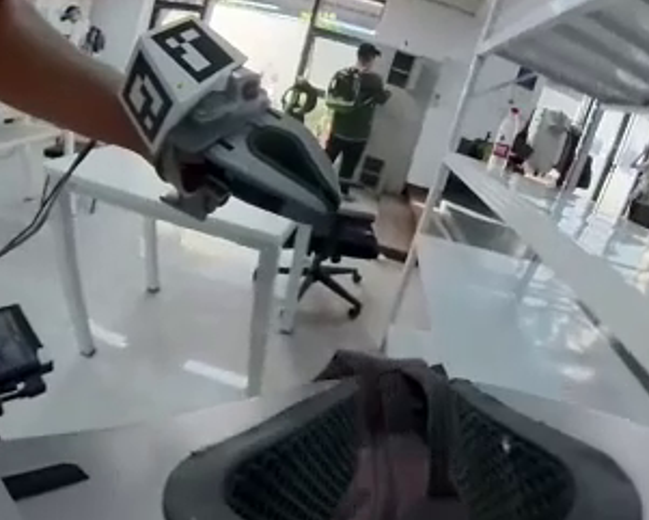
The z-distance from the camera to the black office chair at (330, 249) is 1.62 meters.
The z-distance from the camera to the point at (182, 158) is 0.24 meters.
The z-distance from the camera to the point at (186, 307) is 1.66 meters.
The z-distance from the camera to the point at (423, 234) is 1.33 meters.
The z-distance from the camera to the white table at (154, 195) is 0.92 meters.
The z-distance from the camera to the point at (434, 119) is 3.72 meters.
